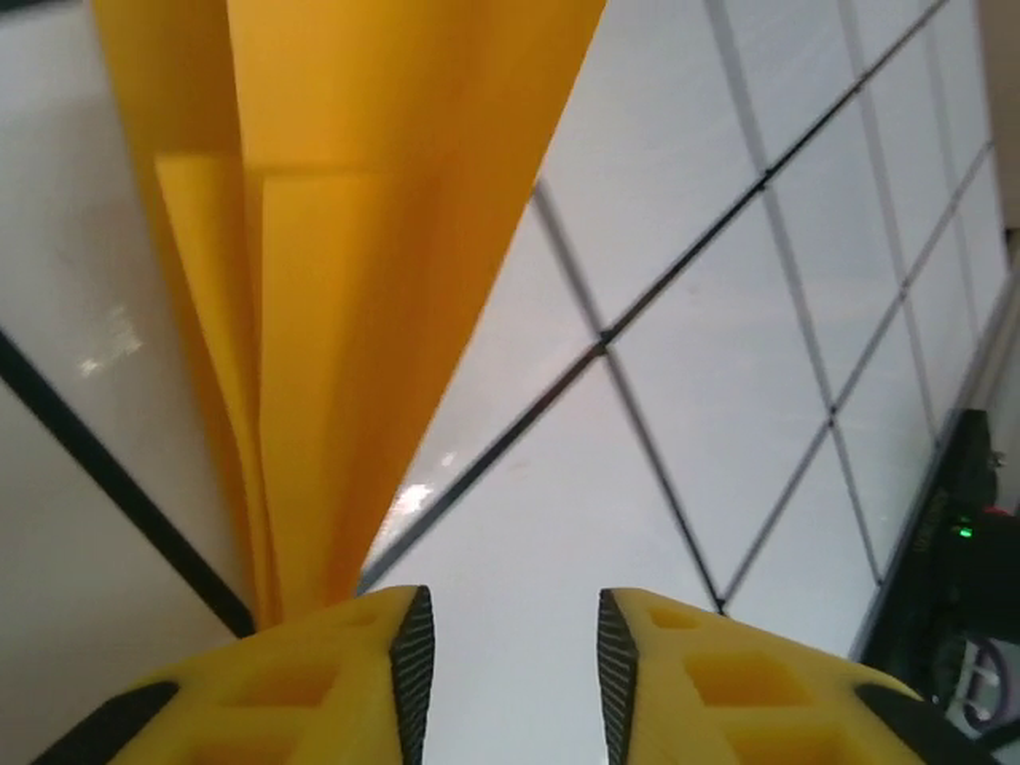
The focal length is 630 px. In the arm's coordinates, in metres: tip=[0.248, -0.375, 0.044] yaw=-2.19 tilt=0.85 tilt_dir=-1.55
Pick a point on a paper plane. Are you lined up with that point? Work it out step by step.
Paper plane: at (367, 239)
Spot straight below the gripper: (390, 566)
Offset right in the image ≈ -0.007 m
Offset up in the image ≈ 0.060 m
Image right, in the arm's axes = (cos(yaw), sin(yaw)) = (cos(-2.19), sin(-2.19)) = (-0.580, -0.814)
Image up, in the arm's axes = (-sin(yaw), cos(yaw)) = (0.814, -0.580)
Move = offset right × image right + offset up × image up = -0.007 × (-0.580, -0.814) + 0.060 × (0.814, -0.580) = (0.053, -0.029) m
New position = tip + move = (0.248, -0.375) + (0.053, -0.029) = (0.301, -0.404) m
Length of the move = √(0.053² + (-0.029)²) = 0.060 m
Lined up (within 0.02 m)? 0.060 ≥ 0.02, so no
